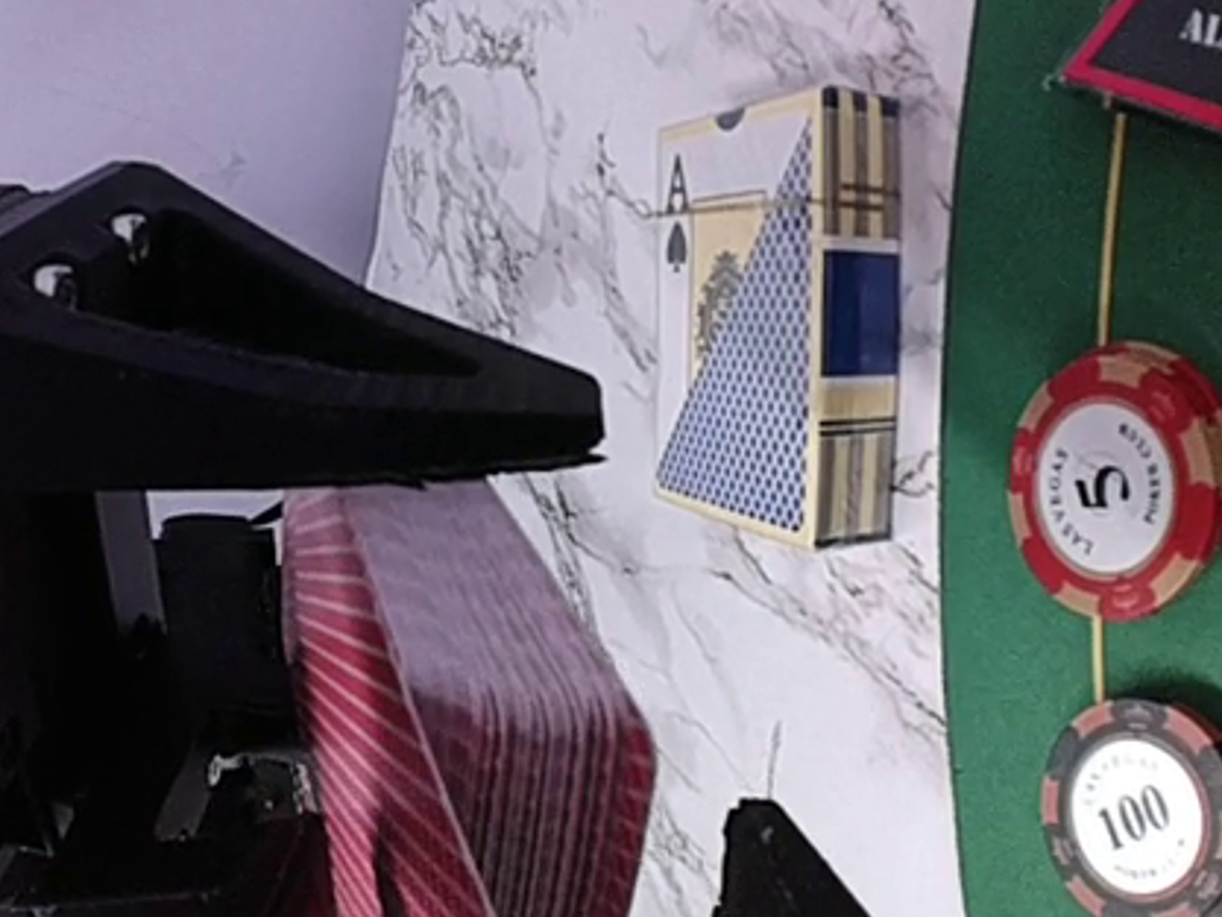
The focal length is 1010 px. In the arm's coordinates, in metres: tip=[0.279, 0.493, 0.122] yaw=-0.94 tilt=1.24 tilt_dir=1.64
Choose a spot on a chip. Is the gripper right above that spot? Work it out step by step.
Chip: pixel (1144, 810)
Going straight down, the gripper lands at: (529, 858)
Gap right in the image ≈ 0.007 m
Gap up in the image ≈ -0.018 m, ignoring height (the point only appears above the landing spot because of the viewpoint)
Image right, in the arm's axes = (cos(yaw), sin(yaw)) = (cos(-0.94), sin(-0.94)) = (0.590, -0.808)
Image up, in the arm's axes = (-sin(yaw), cos(yaw)) = (0.808, 0.590)
Move = gap right × image right + gap up × image up = 0.007 × (0.590, -0.808) + (-0.018) × (0.808, 0.590) = (-0.010, -0.016) m
New position = tip + move = (0.279, 0.493) + (-0.010, -0.016) = (0.269, 0.477) m
Length of the move = √((-0.010)² + (-0.016)²) = 0.019 m
Lined up (within 0.02 m)? 0.019 < 0.02, so yes
